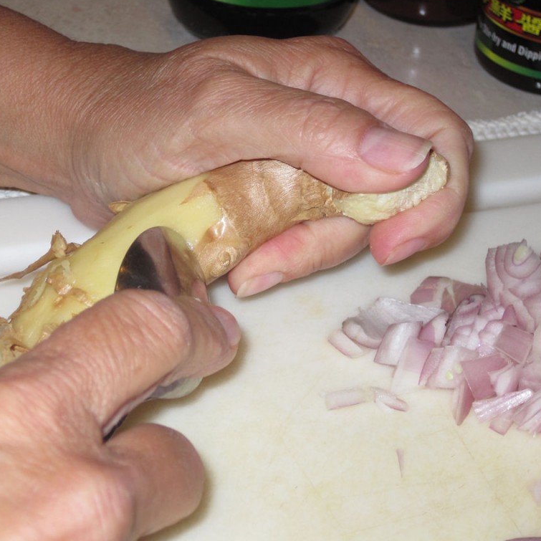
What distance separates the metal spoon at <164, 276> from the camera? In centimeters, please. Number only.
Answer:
31.1
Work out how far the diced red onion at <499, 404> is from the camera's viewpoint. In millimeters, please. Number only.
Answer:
349
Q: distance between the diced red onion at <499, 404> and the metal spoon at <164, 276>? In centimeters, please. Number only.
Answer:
10.2
